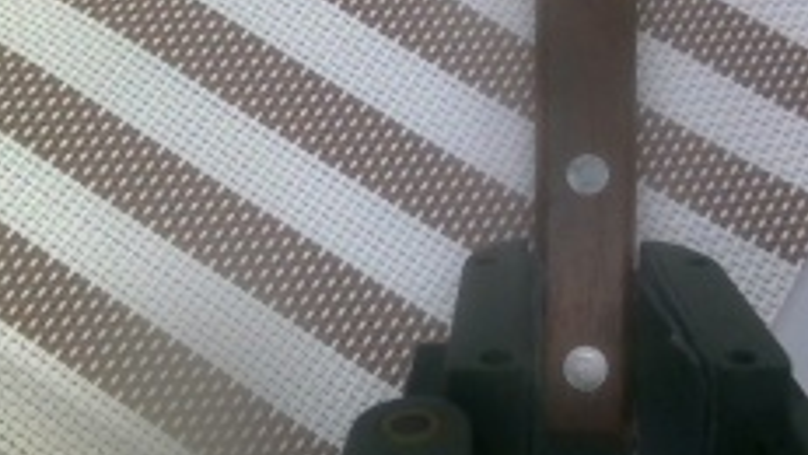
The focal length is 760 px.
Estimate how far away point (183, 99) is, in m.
0.12
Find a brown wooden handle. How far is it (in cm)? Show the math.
Location: (571, 211)
Edge pixels: (540, 143), (634, 143)
Span in pixels = 634 - 540 = 94 px
Real span ≈ 1.1 cm
Distance from the camera = focal length * real span / span in pixels = 760 * 1.1 / 94 = 8.9 cm
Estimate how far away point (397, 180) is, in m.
0.11
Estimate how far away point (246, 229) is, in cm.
11.2
